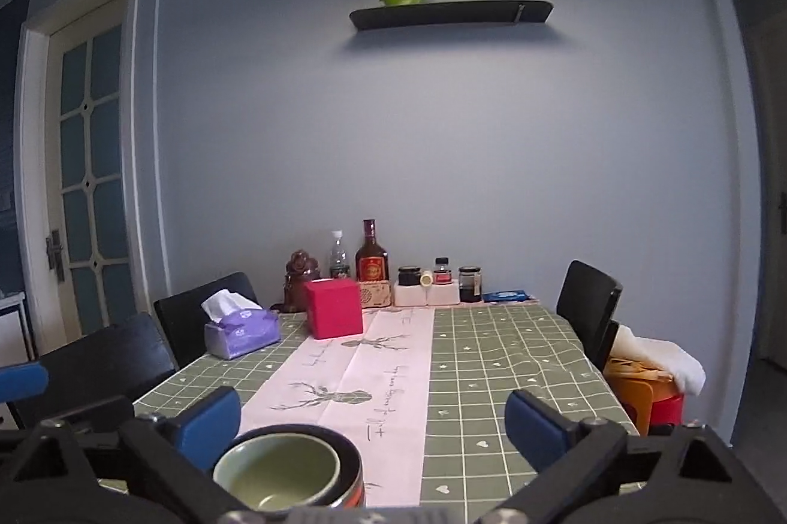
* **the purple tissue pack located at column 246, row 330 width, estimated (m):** 0.093
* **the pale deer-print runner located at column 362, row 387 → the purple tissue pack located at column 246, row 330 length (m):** 0.337
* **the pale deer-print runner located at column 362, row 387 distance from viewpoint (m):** 0.746
